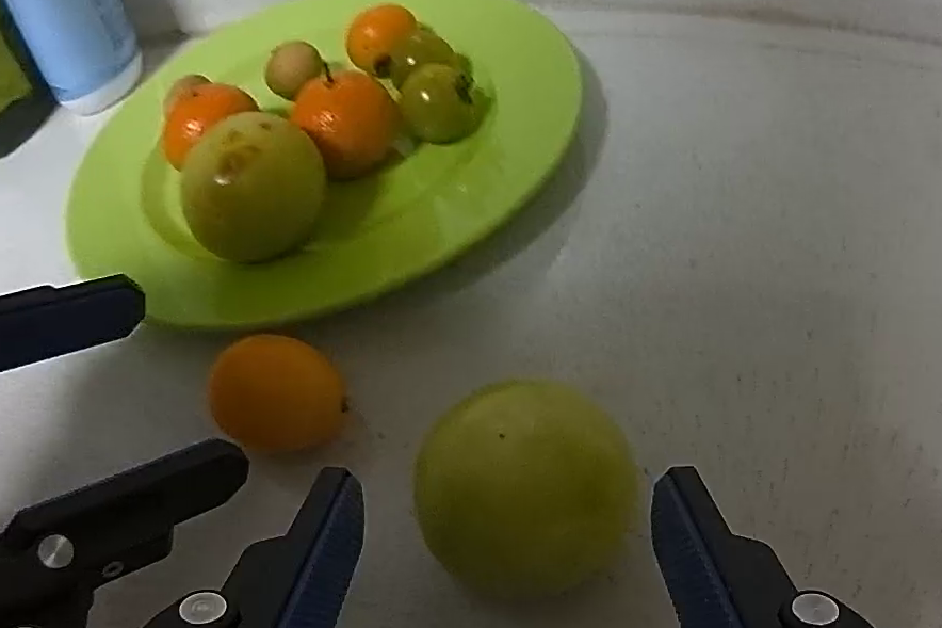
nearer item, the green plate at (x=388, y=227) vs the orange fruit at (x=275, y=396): The orange fruit
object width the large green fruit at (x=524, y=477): 47 mm
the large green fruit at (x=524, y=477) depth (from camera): 124 mm
